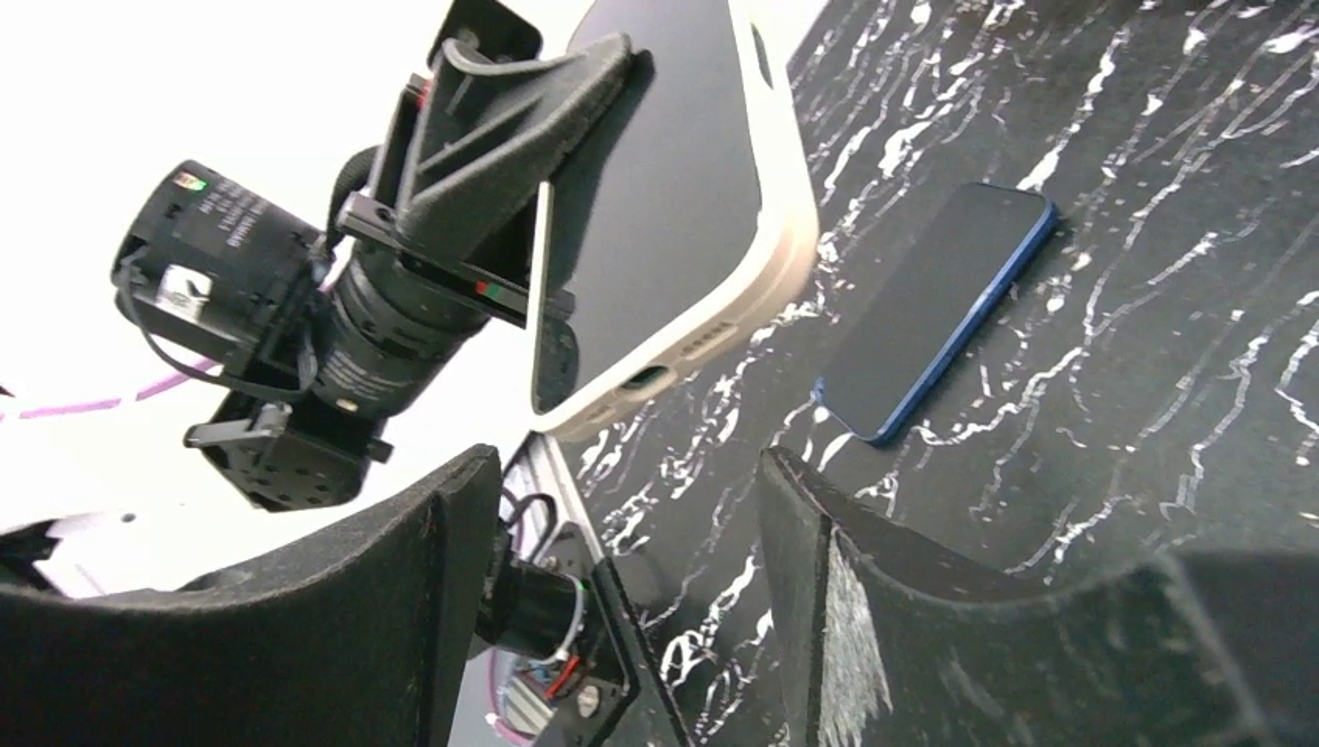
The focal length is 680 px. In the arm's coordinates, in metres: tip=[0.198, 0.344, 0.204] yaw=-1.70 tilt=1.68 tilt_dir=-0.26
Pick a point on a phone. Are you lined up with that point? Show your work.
Phone: pixel (972, 249)
Where the gripper would land if lowered straight down: (625, 460)
Gap right in the image ≈ 0.059 m
Gap up in the image ≈ 0.199 m
Image right, in the arm's axes = (cos(yaw), sin(yaw)) = (cos(-1.70), sin(-1.70)) = (-0.129, -0.992)
Image up, in the arm's axes = (-sin(yaw), cos(yaw)) = (0.992, -0.129)
Move = gap right × image right + gap up × image up = 0.059 × (-0.129, -0.992) + 0.199 × (0.992, -0.129) = (0.190, -0.084) m
Target = tip + move = (0.198, 0.344) + (0.190, -0.084) = (0.388, 0.260) m
Length of the move = √(0.190² + (-0.084)²) = 0.208 m
Lined up (within 0.02 m)? 0.208 ≥ 0.02, so no
